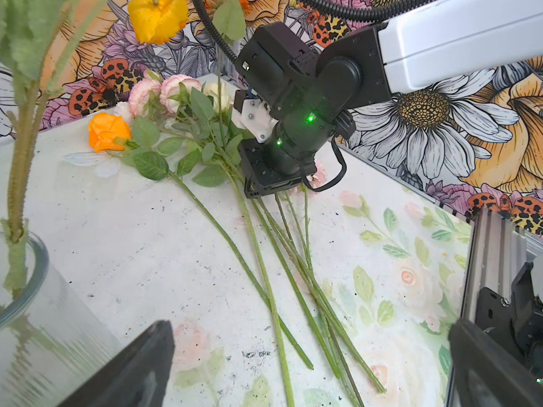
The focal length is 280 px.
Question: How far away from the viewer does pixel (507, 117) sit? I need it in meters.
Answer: 0.452 meters.

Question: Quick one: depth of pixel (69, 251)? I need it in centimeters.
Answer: 40.5 centimeters.

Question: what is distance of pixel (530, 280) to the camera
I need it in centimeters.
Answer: 28.4 centimeters.

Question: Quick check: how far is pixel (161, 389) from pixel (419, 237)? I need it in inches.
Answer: 19.2 inches.

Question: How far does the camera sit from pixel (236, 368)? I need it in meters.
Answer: 0.337 meters.

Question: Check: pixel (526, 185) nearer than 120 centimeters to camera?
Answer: Yes.

